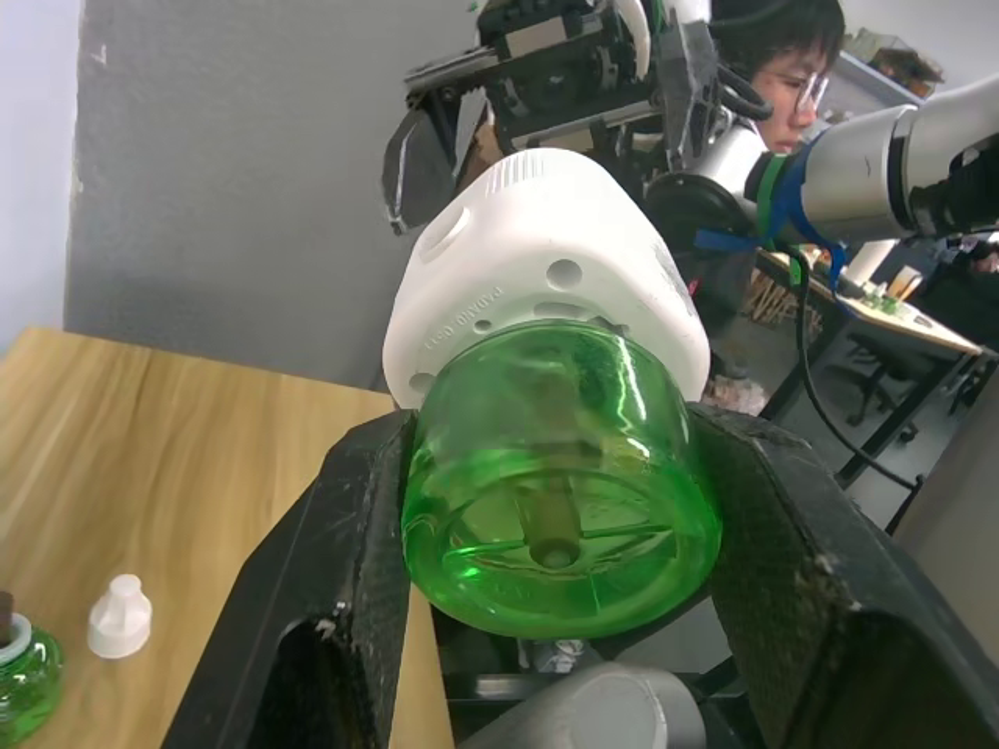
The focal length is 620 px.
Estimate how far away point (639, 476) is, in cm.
7.4
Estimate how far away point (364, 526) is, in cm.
6.6
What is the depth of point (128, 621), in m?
0.287
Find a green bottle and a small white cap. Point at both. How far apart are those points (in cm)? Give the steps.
Green bottle: pixel (559, 515), depth ≈ 7.9 cm
Small white cap: pixel (122, 612), depth ≈ 28.4 cm
Gap in the image plane ≈ 20.3 cm
Depth gap = 28.4 - 7.9 = 20.5 cm
Straight-line distance = √(gap in the image plane² + depth gap²) = √(20.3² + 20.5²) = 28.9 cm
